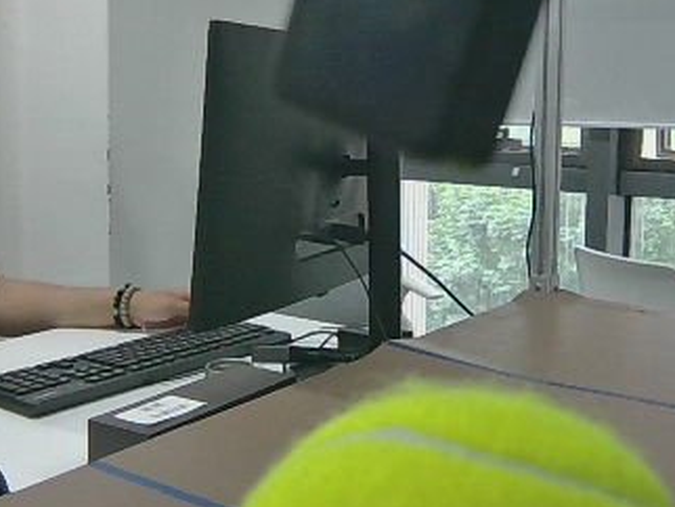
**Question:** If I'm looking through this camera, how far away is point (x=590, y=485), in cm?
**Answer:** Approx. 11 centimetres.

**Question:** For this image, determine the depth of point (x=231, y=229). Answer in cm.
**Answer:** Approx. 102 centimetres.

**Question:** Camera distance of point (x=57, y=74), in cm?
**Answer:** Approx. 235 centimetres.

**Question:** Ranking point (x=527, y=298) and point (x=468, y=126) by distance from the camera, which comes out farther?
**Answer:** Point (x=527, y=298).

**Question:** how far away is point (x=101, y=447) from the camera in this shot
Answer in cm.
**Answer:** Approx. 93 centimetres.

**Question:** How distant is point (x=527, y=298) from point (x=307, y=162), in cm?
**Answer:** Approx. 38 centimetres.

